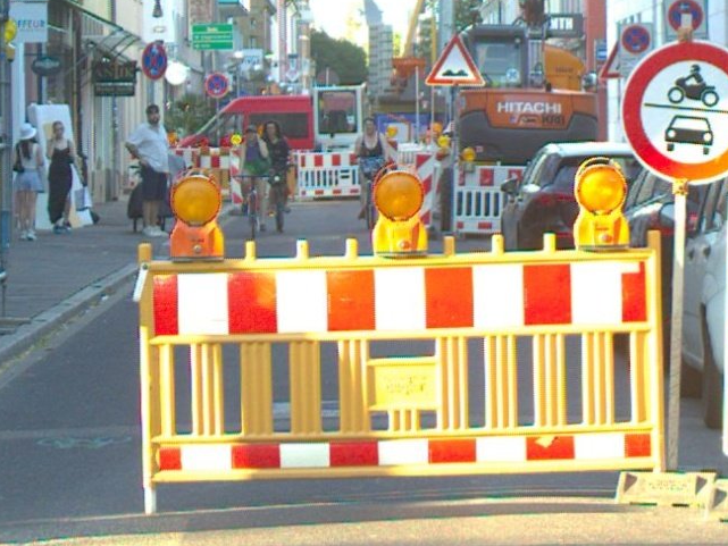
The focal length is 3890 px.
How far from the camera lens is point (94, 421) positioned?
70.0ft

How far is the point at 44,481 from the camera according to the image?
17.8m

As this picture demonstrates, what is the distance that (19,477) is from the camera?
18078mm

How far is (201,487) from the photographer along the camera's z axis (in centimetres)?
1636

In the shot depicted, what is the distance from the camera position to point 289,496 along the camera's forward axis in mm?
16376

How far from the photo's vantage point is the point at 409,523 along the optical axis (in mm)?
15443

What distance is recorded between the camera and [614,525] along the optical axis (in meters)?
15.3

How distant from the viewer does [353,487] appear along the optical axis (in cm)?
1666

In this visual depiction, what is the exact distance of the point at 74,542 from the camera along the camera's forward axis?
49.2 feet
